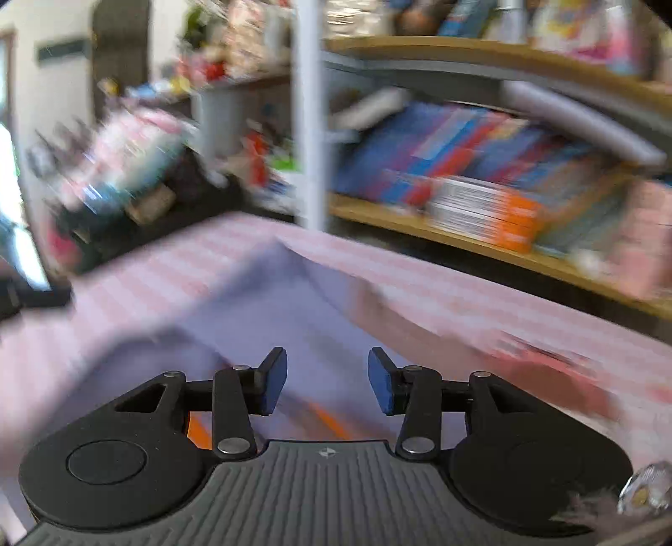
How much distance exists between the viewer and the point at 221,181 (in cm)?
61.8

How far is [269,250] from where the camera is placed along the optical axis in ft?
1.574

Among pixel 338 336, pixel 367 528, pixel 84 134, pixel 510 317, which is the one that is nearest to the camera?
pixel 367 528

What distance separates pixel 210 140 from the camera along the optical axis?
0.747 metres

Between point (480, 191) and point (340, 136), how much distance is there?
0.838 ft

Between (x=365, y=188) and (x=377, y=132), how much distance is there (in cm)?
10.7

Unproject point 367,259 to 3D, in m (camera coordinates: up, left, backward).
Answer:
(0.030, -0.063, -0.454)

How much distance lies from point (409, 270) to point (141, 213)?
0.505 m

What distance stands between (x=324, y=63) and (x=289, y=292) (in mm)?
367

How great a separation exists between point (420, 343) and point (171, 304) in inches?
11.65

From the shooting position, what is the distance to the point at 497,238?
0.396m

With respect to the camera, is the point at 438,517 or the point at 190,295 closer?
the point at 438,517

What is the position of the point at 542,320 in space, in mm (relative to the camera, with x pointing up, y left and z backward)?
(-50, -267, -315)

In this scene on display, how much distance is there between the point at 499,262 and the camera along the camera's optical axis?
432 millimetres

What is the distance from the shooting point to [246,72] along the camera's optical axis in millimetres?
478

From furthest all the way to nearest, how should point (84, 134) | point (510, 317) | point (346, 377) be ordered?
point (84, 134) > point (510, 317) > point (346, 377)

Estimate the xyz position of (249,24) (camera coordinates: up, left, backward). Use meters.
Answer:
(0.461, 0.136, -0.414)

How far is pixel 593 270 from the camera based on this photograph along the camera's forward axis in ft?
1.035

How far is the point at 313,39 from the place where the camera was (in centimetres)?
38.0

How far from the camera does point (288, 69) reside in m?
0.488

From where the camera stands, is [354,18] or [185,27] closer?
[354,18]

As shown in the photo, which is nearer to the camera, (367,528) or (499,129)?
(367,528)

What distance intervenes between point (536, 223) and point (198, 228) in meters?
0.584
